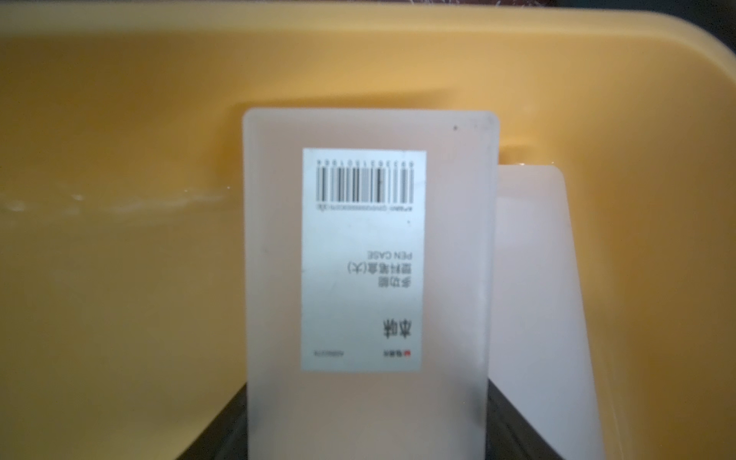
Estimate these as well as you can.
Operator: Measure the gap from the fingertips to the barcode sticker at x=364, y=189.
Robot: About 6.7 centimetres from the barcode sticker at x=364, y=189.
